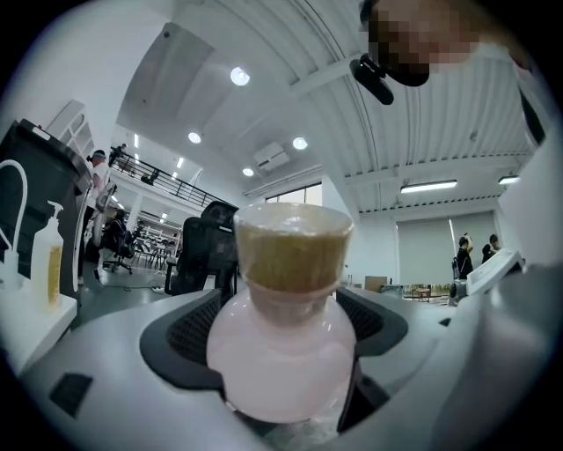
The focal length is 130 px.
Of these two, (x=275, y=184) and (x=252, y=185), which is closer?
(x=275, y=184)

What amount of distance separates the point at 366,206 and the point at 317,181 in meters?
2.50

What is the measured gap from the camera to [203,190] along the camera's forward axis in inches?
215.04

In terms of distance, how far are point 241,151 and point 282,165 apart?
6.338 ft

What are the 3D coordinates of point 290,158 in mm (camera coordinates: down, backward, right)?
(-2862, -5388, 450)

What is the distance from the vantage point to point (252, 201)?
727.1 cm

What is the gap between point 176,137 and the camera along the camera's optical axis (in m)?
4.01

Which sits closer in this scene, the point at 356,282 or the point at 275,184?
the point at 356,282

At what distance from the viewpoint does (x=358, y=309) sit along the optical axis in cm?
6.6

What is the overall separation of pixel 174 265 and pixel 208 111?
534.2 centimetres

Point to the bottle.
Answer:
(284, 361)

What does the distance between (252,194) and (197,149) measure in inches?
135.17

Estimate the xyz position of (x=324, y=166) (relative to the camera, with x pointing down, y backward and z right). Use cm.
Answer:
(-96.2, -200.1, 71.2)

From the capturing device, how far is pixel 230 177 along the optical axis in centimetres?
639.6

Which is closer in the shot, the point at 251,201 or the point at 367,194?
the point at 367,194

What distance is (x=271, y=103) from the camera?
3.23m

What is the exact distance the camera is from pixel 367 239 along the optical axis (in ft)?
11.44

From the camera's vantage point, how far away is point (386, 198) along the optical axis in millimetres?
2783
